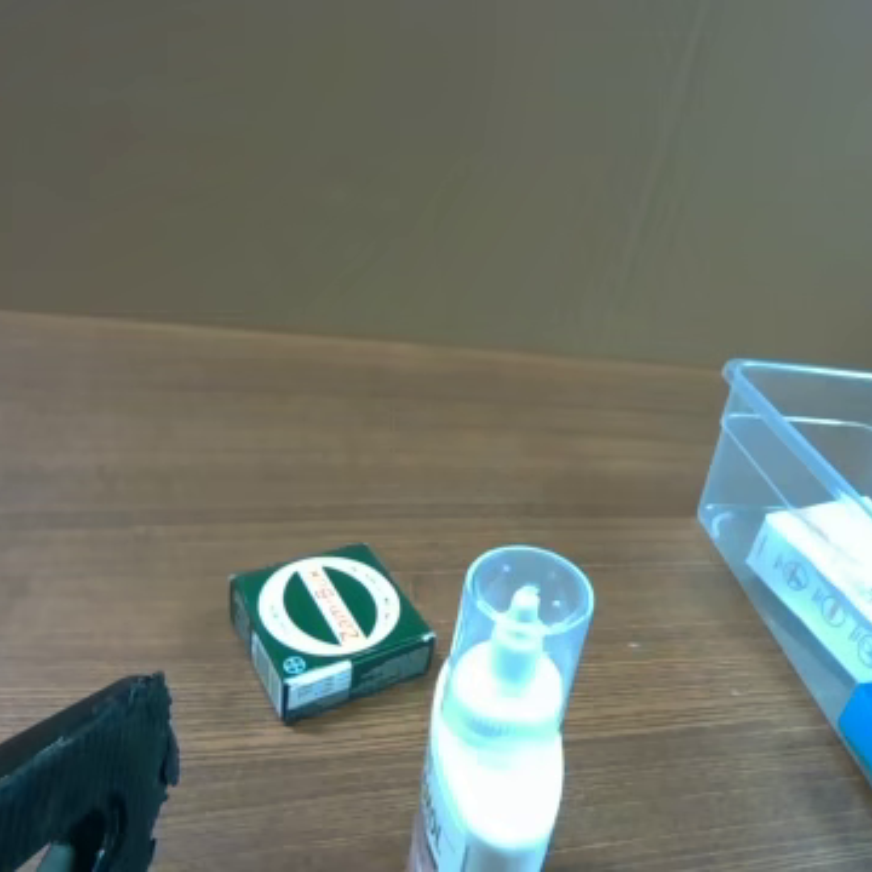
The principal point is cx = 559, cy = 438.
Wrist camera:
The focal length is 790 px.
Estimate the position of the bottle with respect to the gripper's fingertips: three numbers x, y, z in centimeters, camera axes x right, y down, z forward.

(-1.3, 4.4, 8.4)

